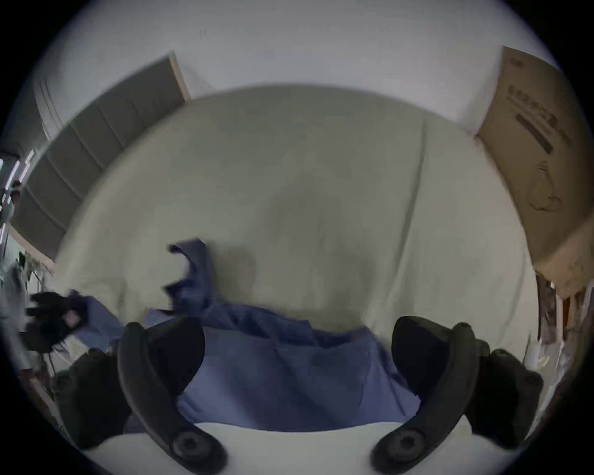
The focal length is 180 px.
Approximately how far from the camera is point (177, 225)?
0.577ft

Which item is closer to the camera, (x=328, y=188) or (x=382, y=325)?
(x=382, y=325)

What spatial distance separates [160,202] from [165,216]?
1.39 inches

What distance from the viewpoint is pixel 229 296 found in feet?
0.452

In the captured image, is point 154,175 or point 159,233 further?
point 154,175

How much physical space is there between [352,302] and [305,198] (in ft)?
0.356

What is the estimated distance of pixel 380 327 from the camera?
117 millimetres

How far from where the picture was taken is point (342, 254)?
0.148 metres

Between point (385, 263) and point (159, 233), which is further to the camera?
point (159, 233)

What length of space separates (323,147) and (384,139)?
0.342ft

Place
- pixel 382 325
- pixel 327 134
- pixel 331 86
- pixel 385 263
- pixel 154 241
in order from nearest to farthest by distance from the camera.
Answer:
pixel 382 325 < pixel 385 263 < pixel 154 241 < pixel 327 134 < pixel 331 86

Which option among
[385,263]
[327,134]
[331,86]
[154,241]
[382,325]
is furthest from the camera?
[331,86]

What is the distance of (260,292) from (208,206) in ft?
0.384

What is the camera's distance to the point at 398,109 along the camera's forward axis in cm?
28.4

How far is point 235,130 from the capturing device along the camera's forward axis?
0.259 meters

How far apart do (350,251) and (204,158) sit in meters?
0.245

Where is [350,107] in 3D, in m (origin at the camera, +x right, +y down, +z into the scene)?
(0.109, -0.264, 0.281)

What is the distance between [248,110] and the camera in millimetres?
299

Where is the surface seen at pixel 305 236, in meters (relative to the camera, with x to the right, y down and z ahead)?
(0.008, -0.001, 0.158)

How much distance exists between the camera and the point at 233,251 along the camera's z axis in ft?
0.511

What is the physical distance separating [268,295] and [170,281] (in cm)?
10.6

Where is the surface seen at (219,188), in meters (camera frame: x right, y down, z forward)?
(-0.093, -0.060, 0.195)

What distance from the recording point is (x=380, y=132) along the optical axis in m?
0.233
